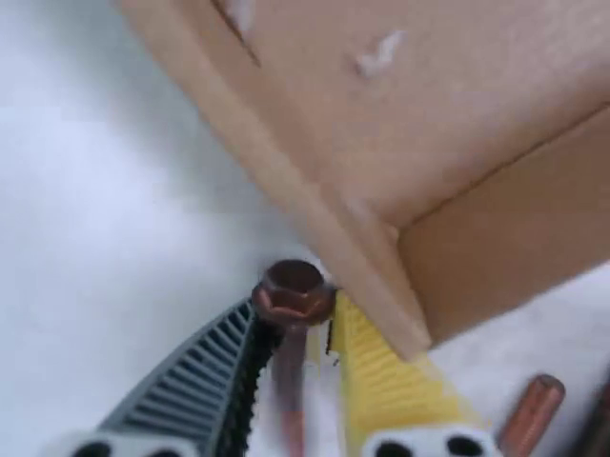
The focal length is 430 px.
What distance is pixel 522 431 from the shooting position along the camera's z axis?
5.77 inches

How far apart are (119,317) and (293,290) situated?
0.212ft

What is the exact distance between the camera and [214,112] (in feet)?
0.259

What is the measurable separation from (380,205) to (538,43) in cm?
5.2

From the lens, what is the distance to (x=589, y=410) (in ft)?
0.497

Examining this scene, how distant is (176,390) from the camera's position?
88mm

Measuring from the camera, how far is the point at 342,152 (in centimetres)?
11.1

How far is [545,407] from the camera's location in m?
0.142

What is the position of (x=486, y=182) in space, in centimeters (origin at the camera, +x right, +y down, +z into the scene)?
(4.7, -1.2, 11.2)

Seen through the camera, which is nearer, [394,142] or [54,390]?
[394,142]

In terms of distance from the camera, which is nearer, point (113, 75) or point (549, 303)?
point (113, 75)

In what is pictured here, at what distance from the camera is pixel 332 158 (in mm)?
112

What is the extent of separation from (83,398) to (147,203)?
84 mm

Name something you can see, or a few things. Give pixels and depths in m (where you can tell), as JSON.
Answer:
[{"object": "cardboard box", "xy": [315, 205]}, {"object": "bolt", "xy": [293, 290], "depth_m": 0.109}]

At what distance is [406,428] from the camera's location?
0.078m

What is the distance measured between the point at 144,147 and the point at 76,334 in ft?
0.232

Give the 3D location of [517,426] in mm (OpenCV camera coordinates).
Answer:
(73, 68, 149)

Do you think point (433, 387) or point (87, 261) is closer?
point (433, 387)
